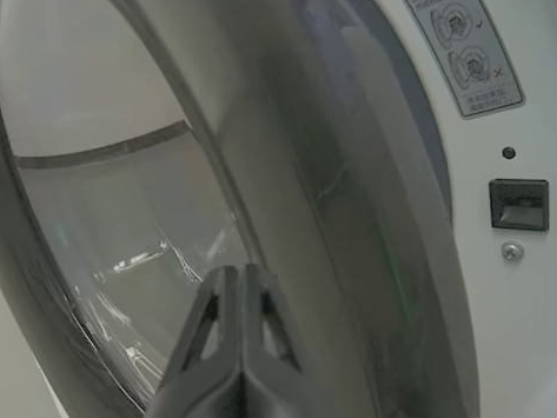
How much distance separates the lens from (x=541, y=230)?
250mm

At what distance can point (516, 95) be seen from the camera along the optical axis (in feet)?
0.763

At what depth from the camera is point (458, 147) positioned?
256 millimetres

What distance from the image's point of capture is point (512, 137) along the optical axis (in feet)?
0.791

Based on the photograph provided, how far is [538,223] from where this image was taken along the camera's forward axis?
0.250 metres

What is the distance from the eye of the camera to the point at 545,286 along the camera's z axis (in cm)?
26.0

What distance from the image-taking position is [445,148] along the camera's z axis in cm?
26.0

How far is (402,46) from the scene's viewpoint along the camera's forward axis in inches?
9.76
